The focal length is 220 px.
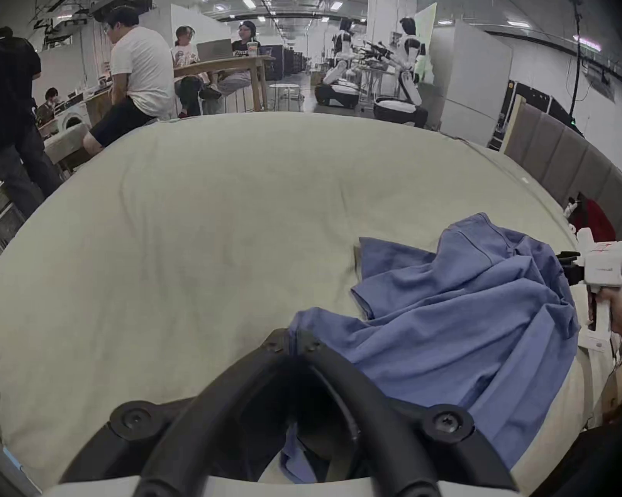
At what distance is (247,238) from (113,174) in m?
0.492

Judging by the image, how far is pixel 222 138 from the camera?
54.4 cm

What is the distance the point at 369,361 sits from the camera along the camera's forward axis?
0.532 ft

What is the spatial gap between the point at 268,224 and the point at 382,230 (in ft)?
0.538

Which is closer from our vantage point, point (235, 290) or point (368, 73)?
point (235, 290)

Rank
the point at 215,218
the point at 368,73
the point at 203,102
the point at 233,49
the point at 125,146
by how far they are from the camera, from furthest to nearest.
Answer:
the point at 368,73
the point at 203,102
the point at 233,49
the point at 125,146
the point at 215,218

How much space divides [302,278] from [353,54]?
360.8cm

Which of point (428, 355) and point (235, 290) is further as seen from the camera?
point (235, 290)

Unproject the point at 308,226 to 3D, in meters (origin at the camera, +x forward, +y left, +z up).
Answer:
(0.304, 0.003, 0.031)

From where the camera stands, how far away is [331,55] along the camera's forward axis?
255.3 centimetres

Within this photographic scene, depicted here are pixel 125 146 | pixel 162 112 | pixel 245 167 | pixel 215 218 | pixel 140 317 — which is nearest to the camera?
pixel 140 317

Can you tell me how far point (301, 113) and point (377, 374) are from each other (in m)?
0.896

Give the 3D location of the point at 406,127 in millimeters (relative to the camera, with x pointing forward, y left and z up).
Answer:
(808, -428, 519)

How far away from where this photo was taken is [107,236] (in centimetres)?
25.3

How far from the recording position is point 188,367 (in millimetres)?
160

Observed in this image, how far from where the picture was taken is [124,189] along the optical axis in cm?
35.0

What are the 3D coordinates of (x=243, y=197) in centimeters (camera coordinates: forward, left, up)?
(34.2, 11.0, 8.4)

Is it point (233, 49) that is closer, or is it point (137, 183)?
point (137, 183)

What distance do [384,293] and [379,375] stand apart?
0.086m

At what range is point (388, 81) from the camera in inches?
103.31

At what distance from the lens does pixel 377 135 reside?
645 millimetres

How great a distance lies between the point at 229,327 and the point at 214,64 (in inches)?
67.78

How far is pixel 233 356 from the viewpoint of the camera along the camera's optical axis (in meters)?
0.175
